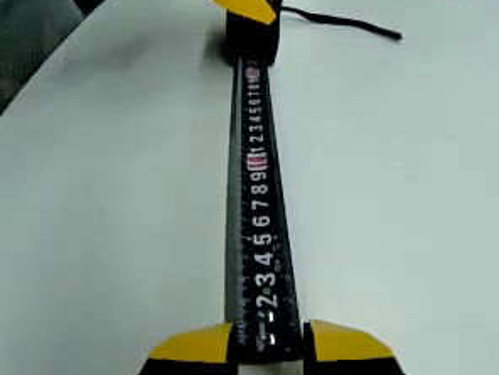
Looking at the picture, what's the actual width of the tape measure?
0.025 m
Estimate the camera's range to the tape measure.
0.130 m
